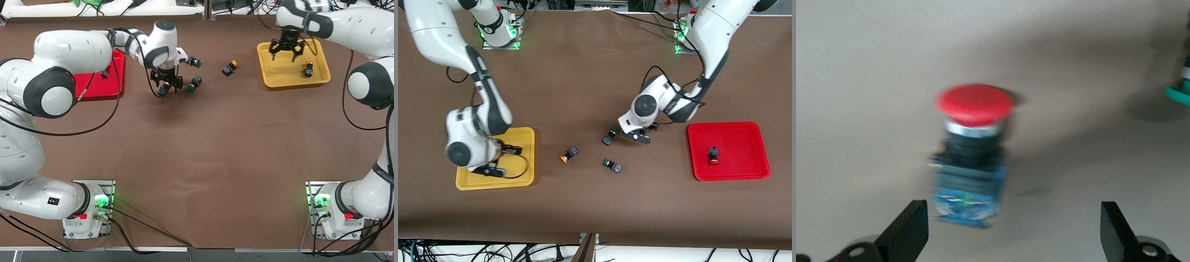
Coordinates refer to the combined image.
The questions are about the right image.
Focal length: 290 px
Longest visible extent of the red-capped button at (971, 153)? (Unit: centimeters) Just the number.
8.4

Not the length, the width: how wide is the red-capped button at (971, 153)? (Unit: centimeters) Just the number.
3.8

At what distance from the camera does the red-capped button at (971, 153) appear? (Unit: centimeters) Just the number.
16.1

